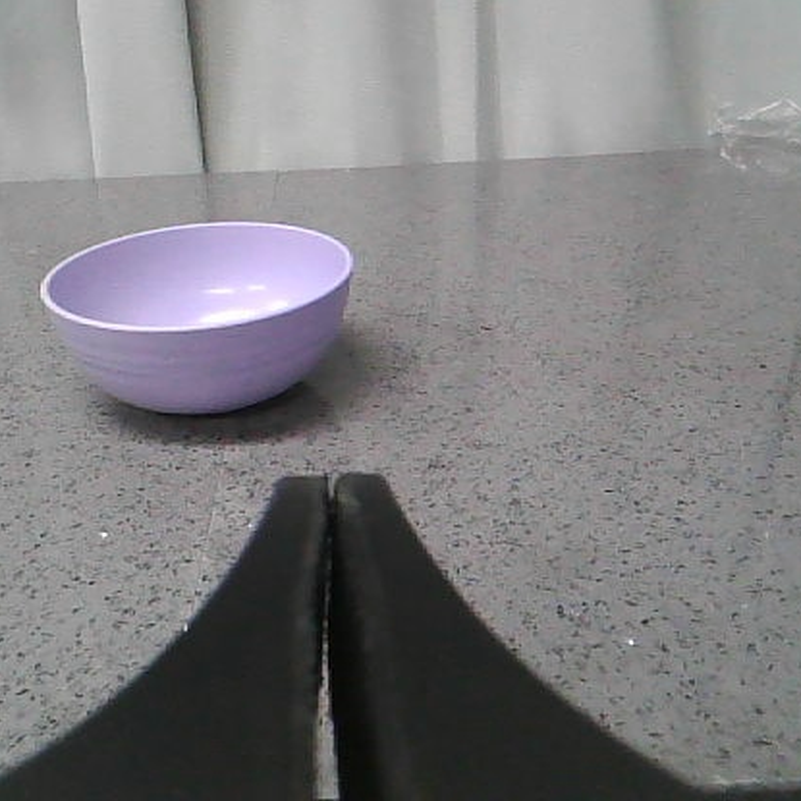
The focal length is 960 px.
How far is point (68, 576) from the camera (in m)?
0.314
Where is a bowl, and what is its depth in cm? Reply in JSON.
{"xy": [207, 288], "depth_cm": 47.4}
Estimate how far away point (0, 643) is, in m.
0.286
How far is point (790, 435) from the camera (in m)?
0.375
